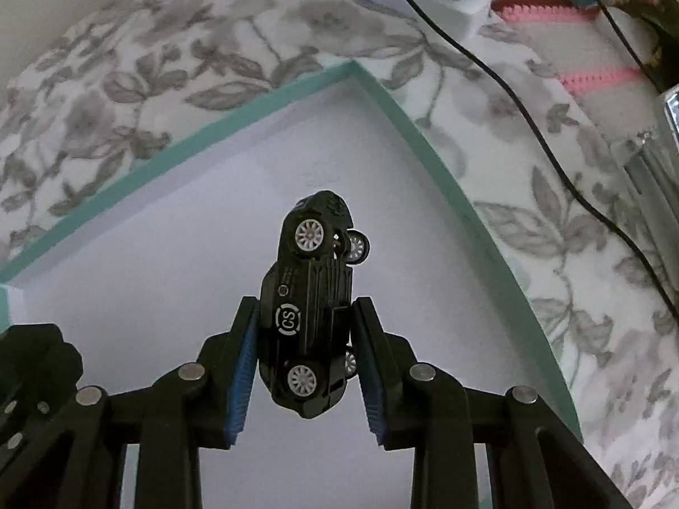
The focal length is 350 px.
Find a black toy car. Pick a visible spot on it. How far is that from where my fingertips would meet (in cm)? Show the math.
Where the fingertips would meet: at (304, 310), depth ≈ 12.9 cm
Black toy car: at (306, 361), depth ≈ 9.7 cm
Ahead = object depth - fingertip depth = 9.7 - 12.9 = -3.2 cm
Right of the fingertips ≈ 0.0 cm
Down from the fingertips ≈ 0.7 cm
Straight-line distance = √(ahead² + right² + down²) = √((-3.2)² + 0.0² + 0.7²) = 3.3 cm
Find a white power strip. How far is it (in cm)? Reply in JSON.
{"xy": [460, 17], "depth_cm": 19.2}
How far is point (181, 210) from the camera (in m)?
0.19
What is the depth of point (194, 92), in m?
0.23
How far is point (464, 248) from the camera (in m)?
0.16
